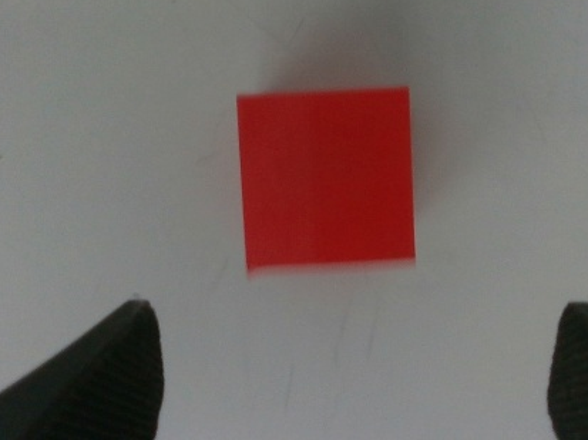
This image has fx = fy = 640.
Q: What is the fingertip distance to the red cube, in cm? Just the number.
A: 6.5
